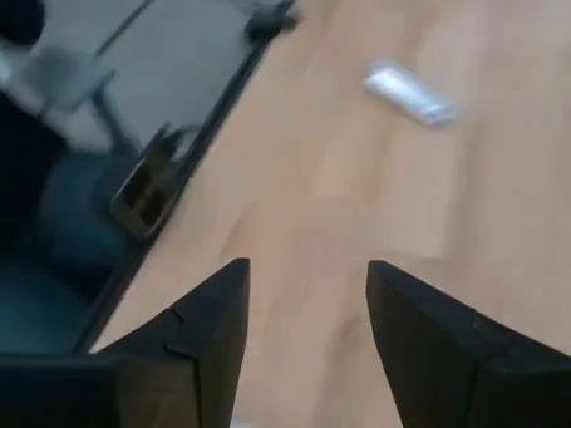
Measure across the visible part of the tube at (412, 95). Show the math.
Physical size ≈ 7.7 cm
Opposite edges: (370, 70), (453, 120)
Apparent size = √((453 - 370)² + (120 - 70)²) = 97 px
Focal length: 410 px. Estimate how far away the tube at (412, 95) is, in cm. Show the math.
Depth = focal length · physical size / apparent size = 410 · 7.7 / 97 = 32.5 cm
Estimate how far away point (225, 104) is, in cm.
37.6
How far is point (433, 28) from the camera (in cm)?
36.8
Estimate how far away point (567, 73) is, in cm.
29.7
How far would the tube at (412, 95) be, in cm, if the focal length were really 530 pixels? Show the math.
Depth = focal length · physical size / apparent size = 530 · 7.7 / 97 = 42.1 cm
